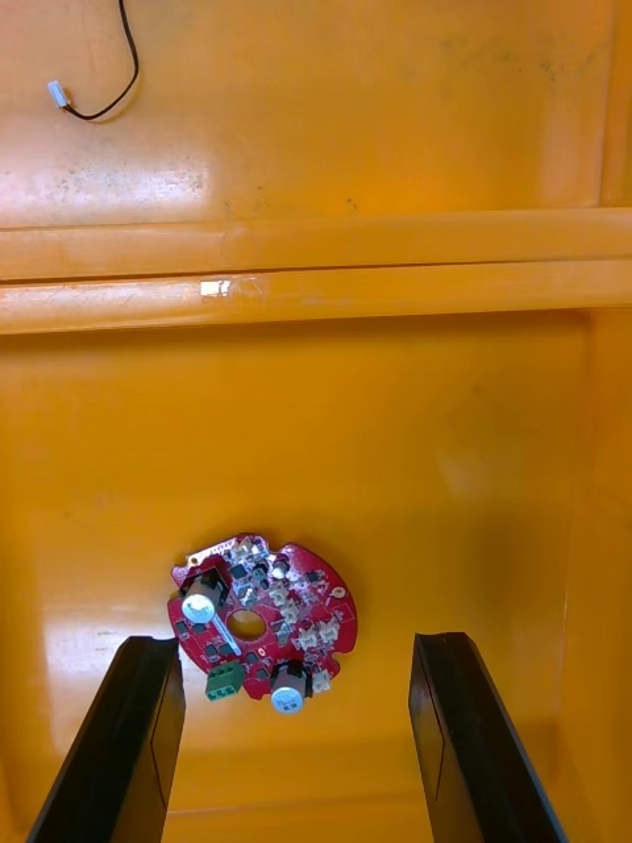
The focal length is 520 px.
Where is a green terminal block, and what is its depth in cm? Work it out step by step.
Position in the image: (224, 680)
Edge pixels: (207, 686), (244, 674)
Size in the image = sqrt((244 - 207)^2 + (686 - 674)^2) = 39 px
Physical size: about 1.9 cm
Distance from the camera = focal length * physical size / size in the image = 520 * 1.9 / 39 = 25.3 cm
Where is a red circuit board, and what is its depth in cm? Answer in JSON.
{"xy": [316, 593], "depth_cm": 24.0}
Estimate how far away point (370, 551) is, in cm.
25.3
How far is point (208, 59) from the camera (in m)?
0.203
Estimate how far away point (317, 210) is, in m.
0.217
